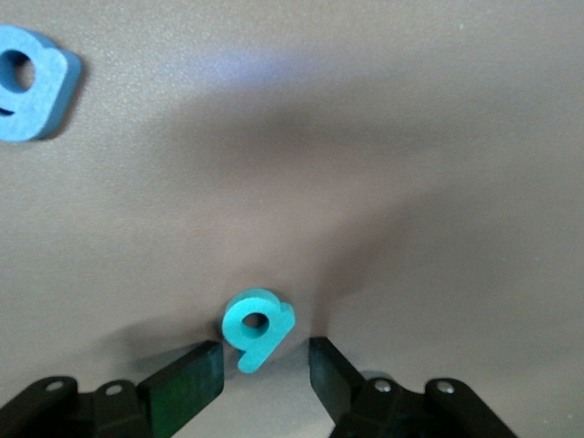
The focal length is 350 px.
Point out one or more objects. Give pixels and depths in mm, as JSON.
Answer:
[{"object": "periwinkle letter", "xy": [27, 82], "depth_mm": 110}]

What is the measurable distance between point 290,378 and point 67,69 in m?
0.141

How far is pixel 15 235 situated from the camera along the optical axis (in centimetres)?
12.5

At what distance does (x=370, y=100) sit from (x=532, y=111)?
0.061 meters

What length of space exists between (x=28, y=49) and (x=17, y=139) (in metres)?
0.027

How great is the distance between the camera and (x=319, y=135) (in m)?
0.124

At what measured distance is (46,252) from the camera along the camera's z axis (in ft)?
0.420

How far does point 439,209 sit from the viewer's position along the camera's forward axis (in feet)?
0.445

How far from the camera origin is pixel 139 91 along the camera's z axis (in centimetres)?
11.5

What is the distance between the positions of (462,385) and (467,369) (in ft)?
0.203

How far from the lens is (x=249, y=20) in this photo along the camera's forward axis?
111 millimetres

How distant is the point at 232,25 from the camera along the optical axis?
11.1 centimetres

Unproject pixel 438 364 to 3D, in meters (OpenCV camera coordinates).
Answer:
(0.065, 0.065, 0.158)

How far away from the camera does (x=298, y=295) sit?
0.465 feet

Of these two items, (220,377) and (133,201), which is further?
(220,377)

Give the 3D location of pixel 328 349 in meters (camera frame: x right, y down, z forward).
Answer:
(0.013, 0.050, 0.136)

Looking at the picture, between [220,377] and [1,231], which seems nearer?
[1,231]
